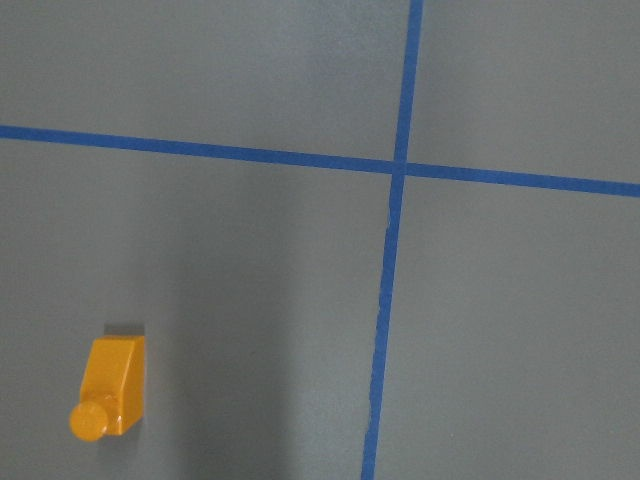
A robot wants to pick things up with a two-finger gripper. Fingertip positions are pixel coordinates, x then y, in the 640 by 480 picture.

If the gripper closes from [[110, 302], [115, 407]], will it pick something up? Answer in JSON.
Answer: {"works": false, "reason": "finger_hits_object"}

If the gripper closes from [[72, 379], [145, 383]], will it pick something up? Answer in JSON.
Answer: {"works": true}

